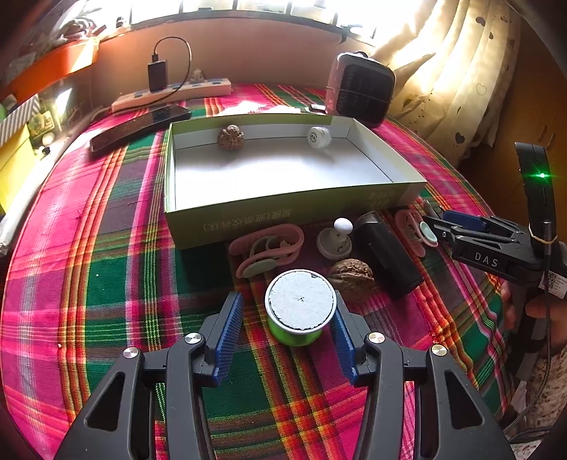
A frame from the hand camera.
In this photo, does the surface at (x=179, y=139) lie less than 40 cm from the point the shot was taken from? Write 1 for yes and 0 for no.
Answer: 1
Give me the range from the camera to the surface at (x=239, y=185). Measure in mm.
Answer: The surface at (x=239, y=185) sits about 185 mm away.
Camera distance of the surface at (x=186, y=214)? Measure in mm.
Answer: It's about 114 mm away.
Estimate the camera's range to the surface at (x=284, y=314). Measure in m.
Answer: The surface at (x=284, y=314) sits about 0.094 m away.
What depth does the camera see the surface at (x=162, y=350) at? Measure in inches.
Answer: About 2.7 in from the camera.
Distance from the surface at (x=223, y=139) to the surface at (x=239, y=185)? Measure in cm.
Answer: Estimated: 6.0 cm.
